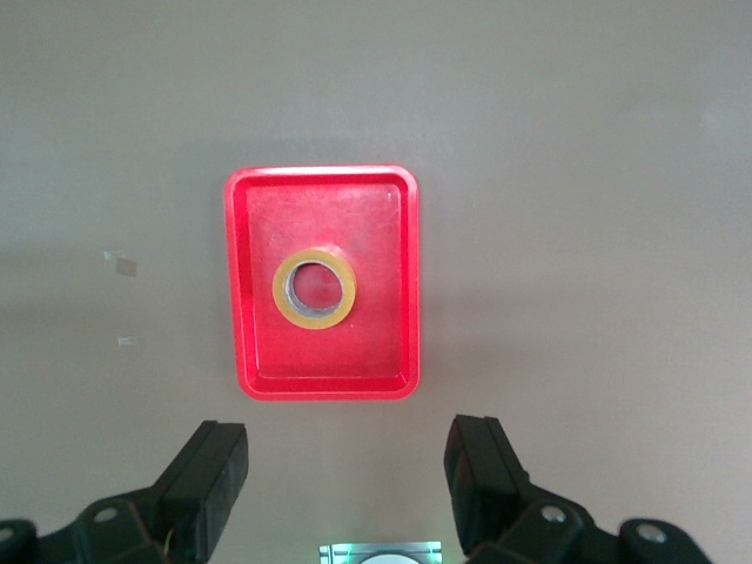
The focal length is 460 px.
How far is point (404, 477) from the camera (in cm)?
71.1
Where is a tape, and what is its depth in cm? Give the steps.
Position in the image: (309, 317)
Endpoints: (273, 289), (355, 289)
Size in the image = 355 - 273 = 82 px
Physical size ≈ 11.1 cm
Distance from the camera = focal length · physical size / size in the image = 460 · 11.1 / 82 = 62.3 cm
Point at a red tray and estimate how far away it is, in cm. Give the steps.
Position in the image: (322, 237)
Endpoints: (320, 167), (324, 399)
Size in the image = √((324 - 320)² + (399 - 167)²) = 232 px
Physical size ≈ 32.8 cm
Distance from the camera = focal length · physical size / size in the image = 460 · 32.8 / 232 = 65.0 cm
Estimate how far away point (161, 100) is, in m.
0.626
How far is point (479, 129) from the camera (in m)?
0.621
